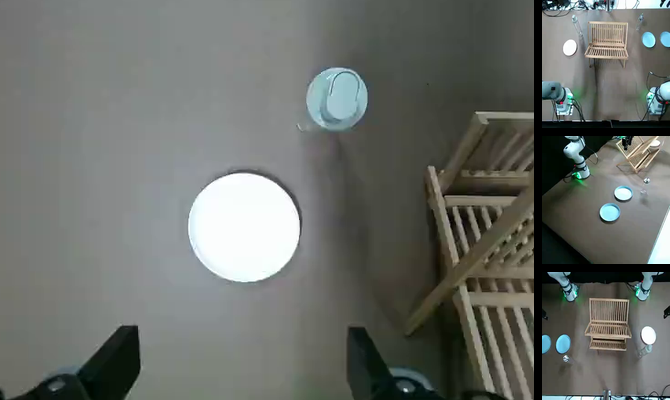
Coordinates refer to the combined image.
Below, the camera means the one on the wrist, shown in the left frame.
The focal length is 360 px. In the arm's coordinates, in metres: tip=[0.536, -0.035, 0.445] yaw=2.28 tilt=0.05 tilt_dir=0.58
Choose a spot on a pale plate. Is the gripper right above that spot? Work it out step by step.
Pale plate: pixel (246, 226)
Spot straight below the gripper: (265, 200)
Gap right in the picture ≈ -0.032 m
Gap up in the picture ≈ -0.044 m
Picture right, in the arm's axes = (cos(yaw), sin(yaw)) = (cos(2.28), sin(2.28)) = (-0.651, 0.759)
Picture up, in the arm's axes = (-sin(yaw), cos(yaw)) = (-0.759, -0.651)
Move = gap right * picture right + gap up * picture up = -0.032 * (-0.651, 0.759) + (-0.044) * (-0.759, -0.651) = (0.054, 0.004) m
Goal = tip + move = (0.536, -0.035) + (0.054, 0.004) = (0.590, -0.031) m
Distance to move = sqrt(0.054^2 + 0.004^2) = 0.054 m
Lined up (within 0.02 m)? 0.054 >= 0.02, so no
